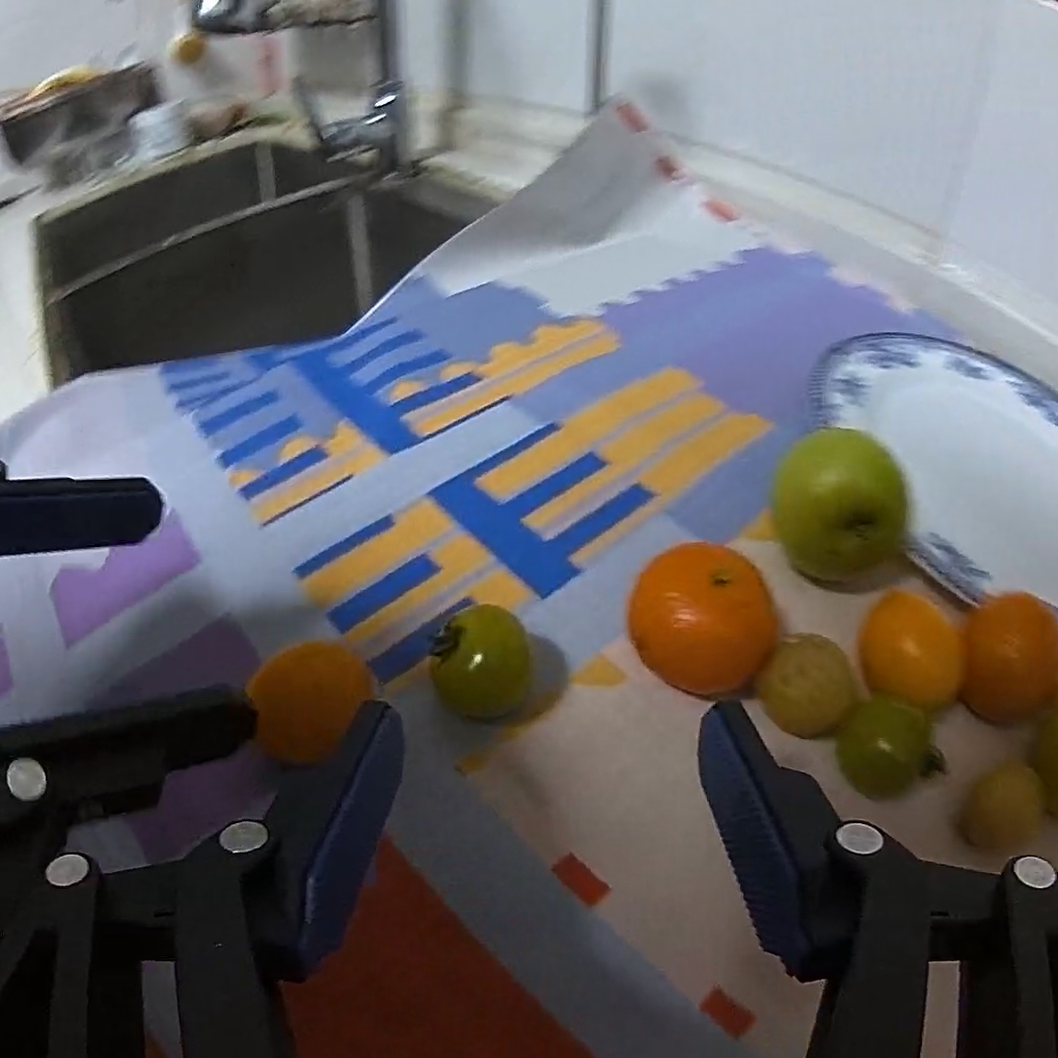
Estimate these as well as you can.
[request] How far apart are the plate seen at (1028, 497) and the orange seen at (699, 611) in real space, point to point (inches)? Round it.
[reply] I get 8 inches.
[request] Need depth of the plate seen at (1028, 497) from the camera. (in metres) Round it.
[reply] That's 0.24 metres.
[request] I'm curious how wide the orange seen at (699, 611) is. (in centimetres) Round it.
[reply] The orange seen at (699, 611): about 4 centimetres.
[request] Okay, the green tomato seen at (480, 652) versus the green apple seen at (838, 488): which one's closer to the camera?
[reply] Going with the green tomato.
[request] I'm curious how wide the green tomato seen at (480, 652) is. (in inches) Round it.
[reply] About 1 inch, judging by the image.
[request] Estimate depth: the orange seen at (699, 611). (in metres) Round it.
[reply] Estimated at 0.16 metres.
